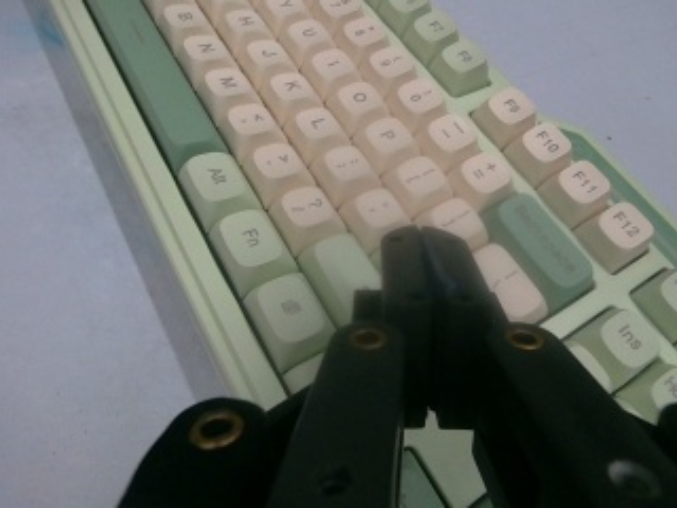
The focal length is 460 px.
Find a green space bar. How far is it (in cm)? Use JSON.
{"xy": [185, 132], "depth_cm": 14.1}
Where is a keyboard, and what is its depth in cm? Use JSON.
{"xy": [318, 123], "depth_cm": 15.0}
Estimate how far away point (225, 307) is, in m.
0.121
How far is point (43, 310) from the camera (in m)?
0.132
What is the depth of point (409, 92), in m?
0.161
